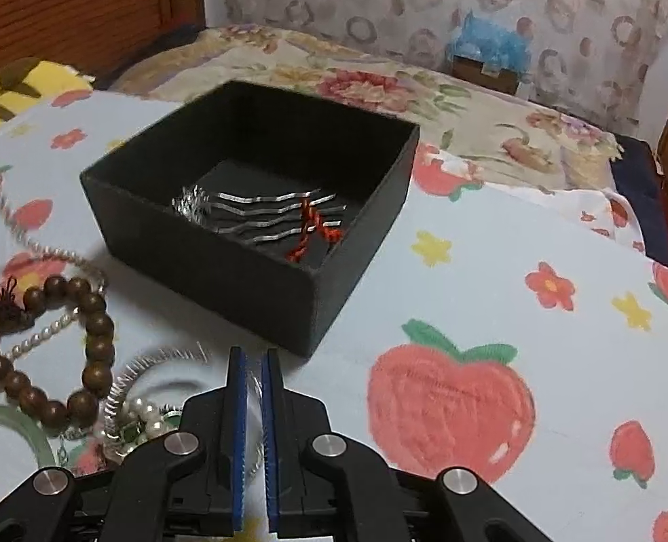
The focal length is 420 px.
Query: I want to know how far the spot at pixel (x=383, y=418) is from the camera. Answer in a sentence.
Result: From the viewpoint of this photo, the spot at pixel (x=383, y=418) is 164 millimeters away.
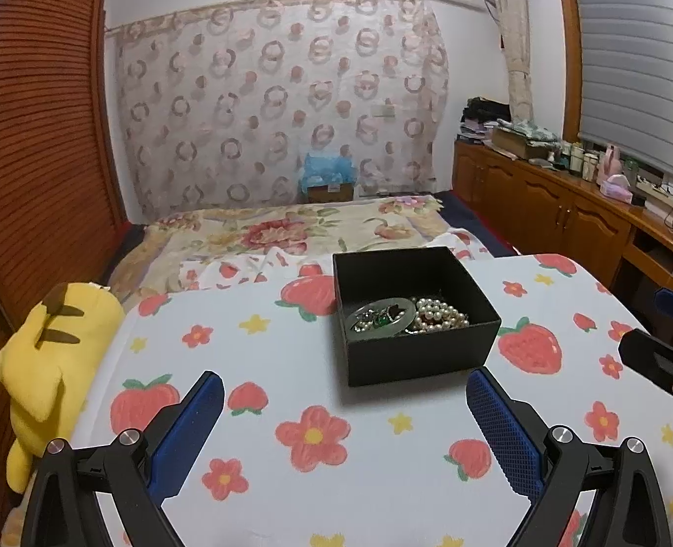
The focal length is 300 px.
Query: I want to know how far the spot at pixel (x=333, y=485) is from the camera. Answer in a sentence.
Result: From the viewpoint of this photo, the spot at pixel (x=333, y=485) is 169 millimeters away.
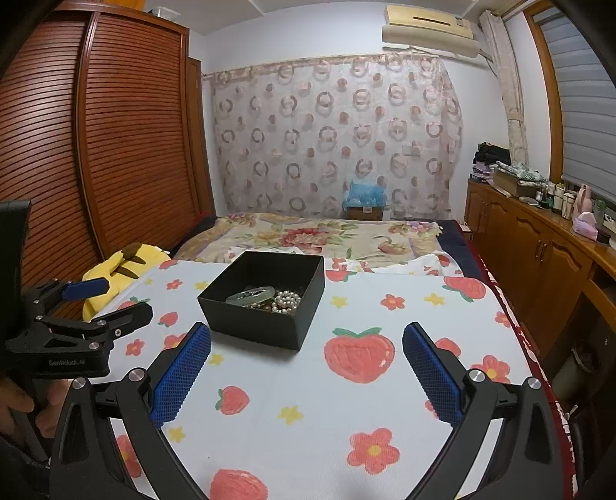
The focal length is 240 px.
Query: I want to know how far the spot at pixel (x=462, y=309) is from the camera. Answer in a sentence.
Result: From the viewpoint of this photo, the spot at pixel (x=462, y=309) is 279 millimeters away.
